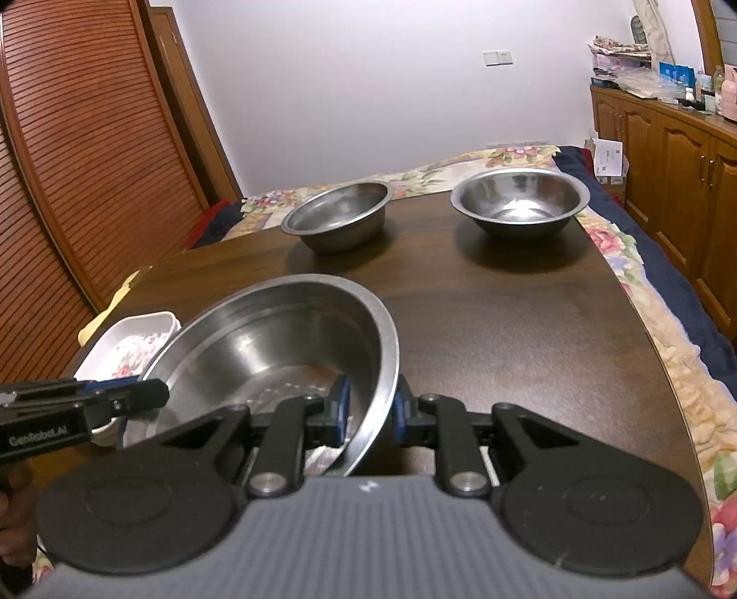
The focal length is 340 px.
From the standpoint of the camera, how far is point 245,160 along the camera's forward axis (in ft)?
7.095

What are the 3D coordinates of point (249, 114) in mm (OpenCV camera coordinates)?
(-837, -1272, 1941)

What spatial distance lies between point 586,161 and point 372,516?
1419 millimetres

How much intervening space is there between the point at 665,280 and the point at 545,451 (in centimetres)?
73.9

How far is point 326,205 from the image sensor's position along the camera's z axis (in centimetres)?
39.8

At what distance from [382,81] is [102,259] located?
173.7 centimetres

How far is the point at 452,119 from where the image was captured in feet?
5.907

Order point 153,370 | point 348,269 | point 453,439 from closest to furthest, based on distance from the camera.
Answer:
point 453,439
point 153,370
point 348,269

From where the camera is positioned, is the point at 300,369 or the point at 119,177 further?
the point at 119,177

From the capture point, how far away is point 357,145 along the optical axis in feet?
6.571

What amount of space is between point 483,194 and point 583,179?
0.919m

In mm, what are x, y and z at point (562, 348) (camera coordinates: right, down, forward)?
(116, 28, 185)

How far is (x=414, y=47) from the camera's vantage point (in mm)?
1545

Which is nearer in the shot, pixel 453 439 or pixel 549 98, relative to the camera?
pixel 453 439

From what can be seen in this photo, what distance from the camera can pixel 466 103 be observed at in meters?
1.721

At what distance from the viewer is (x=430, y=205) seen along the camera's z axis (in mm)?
385

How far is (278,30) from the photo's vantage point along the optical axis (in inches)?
60.36
